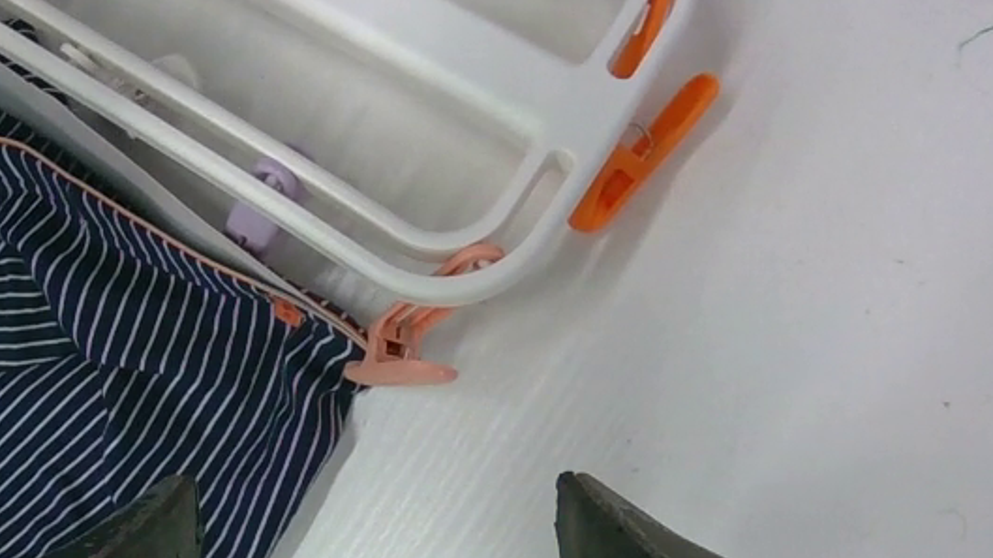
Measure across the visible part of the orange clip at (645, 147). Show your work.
True size ≈ 6.1 cm
Edge pixels: (574, 229), (709, 75)
Size in the image = √((709 − 574)² + (229 − 75)²) = 205 px
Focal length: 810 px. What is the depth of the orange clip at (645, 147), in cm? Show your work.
Depth = focal length × true size ÷ size in the image = 810 × 6.1 ÷ 205 = 24.1 cm
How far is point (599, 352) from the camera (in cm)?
26.8
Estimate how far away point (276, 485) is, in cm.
27.7
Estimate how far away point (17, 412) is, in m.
0.304
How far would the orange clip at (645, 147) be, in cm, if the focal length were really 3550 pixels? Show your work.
Depth = focal length × true size ÷ size in the image = 3550 × 6.1 ÷ 205 = 105.6 cm
